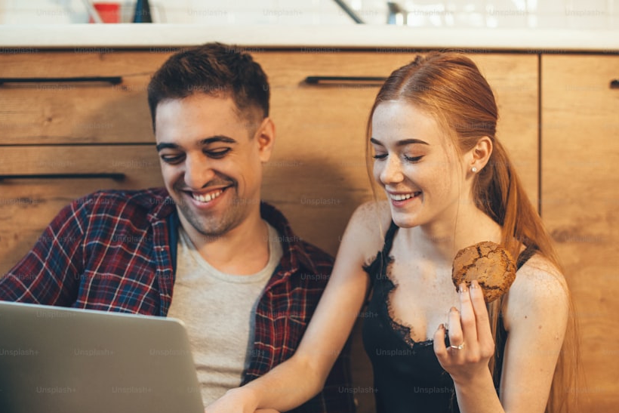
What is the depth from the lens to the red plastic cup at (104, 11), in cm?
164.5
